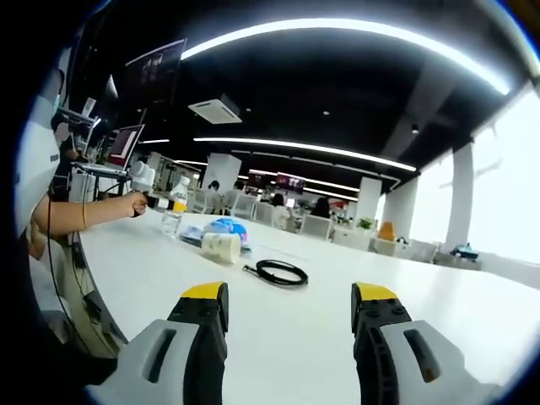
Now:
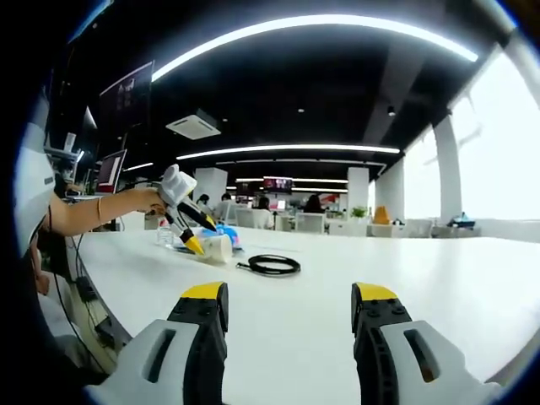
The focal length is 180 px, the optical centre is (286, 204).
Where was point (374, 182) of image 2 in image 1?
[384, 196]
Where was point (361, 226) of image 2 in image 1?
[366, 238]
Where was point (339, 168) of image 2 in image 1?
[353, 176]
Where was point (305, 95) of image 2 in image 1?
[331, 99]
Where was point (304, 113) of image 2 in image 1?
[328, 116]
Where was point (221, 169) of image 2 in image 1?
[236, 157]
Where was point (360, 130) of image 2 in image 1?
[381, 142]
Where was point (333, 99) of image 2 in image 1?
[359, 107]
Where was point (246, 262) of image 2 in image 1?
[254, 266]
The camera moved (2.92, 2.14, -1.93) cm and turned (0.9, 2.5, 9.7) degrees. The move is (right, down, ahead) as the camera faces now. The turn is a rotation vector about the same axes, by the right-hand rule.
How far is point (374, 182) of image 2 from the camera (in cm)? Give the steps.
In image 1: (384, 196)
Lens distortion: too large to triangulate
Estimated depth ≈ 611.5 cm
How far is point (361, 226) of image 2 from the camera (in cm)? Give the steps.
In image 1: (366, 238)
Lens distortion: too large to triangulate
Estimated depth ≈ 356.3 cm
